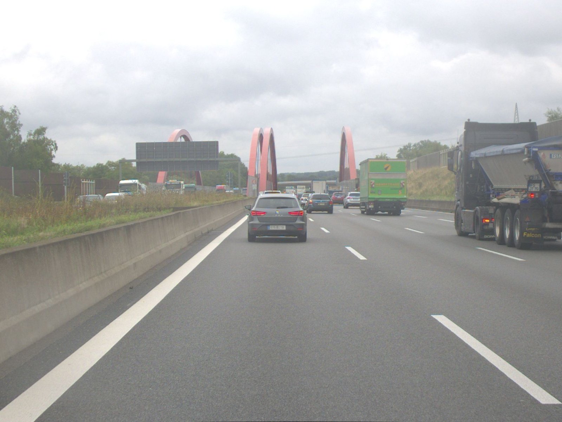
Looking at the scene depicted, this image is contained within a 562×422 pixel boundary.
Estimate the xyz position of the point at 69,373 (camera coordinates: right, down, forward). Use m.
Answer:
(-1.74, 1.33, 9.95)

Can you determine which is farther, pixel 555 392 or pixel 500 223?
pixel 500 223

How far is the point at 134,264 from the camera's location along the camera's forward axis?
19659 mm

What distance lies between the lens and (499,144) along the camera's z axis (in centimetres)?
3943

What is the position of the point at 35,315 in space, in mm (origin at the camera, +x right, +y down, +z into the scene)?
(-2389, 1014, 11732)

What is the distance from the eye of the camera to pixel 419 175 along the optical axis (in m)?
78.5

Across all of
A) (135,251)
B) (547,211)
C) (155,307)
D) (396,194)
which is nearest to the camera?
(155,307)

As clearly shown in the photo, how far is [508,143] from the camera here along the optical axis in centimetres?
3773

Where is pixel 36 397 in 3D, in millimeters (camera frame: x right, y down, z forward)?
(-1788, 1356, 8827)

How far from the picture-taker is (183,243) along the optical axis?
1106 inches

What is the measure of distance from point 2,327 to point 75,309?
326 cm

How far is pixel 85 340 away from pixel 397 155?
67.4m

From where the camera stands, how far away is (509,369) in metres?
10.3

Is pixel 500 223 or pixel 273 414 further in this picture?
pixel 500 223

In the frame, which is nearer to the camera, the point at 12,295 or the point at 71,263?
the point at 12,295

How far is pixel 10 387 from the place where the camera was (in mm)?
9228

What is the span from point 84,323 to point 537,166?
65.8ft

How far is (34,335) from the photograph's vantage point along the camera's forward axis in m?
11.5

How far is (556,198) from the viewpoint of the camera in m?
29.7

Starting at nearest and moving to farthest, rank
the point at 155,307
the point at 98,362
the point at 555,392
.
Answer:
the point at 555,392
the point at 98,362
the point at 155,307

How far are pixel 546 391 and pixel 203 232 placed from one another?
26.6 m

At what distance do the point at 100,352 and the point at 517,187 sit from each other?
26.1 meters

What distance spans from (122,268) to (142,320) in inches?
168
